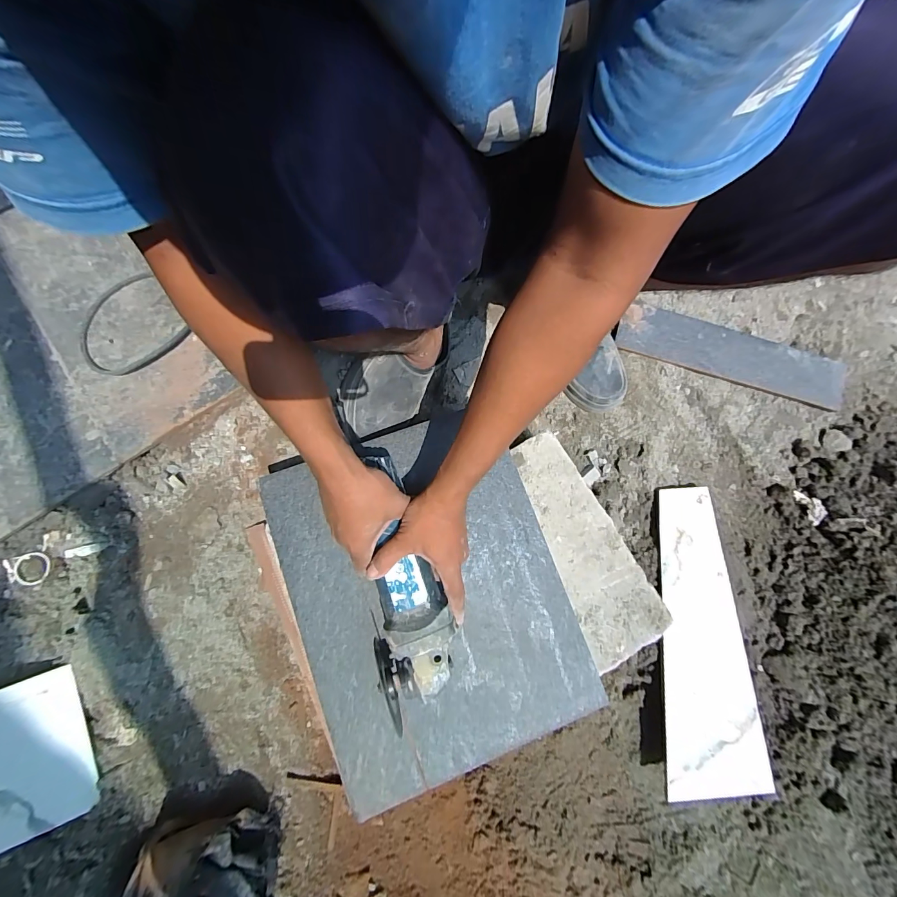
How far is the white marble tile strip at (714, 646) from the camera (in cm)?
54.0
